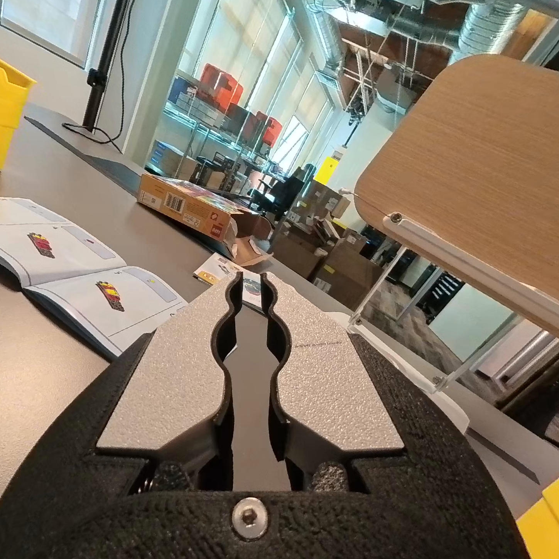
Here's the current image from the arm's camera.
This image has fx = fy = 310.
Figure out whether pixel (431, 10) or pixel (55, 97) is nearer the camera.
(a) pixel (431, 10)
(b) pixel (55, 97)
(b) pixel (55, 97)
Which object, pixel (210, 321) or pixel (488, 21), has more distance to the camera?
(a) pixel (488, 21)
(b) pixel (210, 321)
(a) pixel (488, 21)
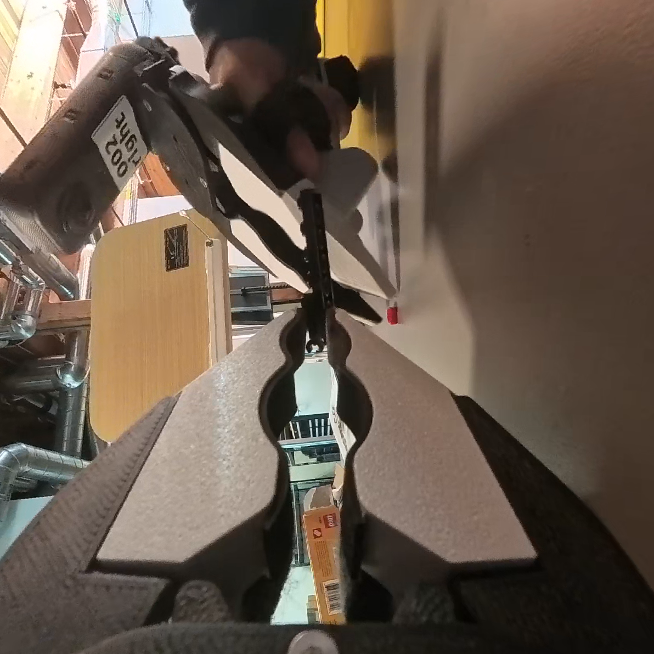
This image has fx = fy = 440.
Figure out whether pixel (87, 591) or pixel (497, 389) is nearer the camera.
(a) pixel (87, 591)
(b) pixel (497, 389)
(a) pixel (87, 591)
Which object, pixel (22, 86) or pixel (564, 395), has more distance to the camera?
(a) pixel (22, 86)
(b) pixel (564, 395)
(a) pixel (22, 86)
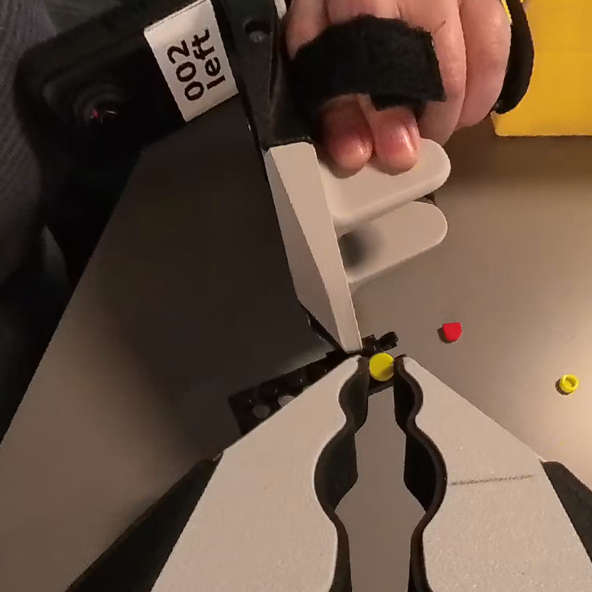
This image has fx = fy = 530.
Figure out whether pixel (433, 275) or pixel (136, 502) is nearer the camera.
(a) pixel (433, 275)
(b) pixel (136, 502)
(b) pixel (136, 502)
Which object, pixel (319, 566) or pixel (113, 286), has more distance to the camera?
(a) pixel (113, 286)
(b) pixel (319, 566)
(a) pixel (113, 286)
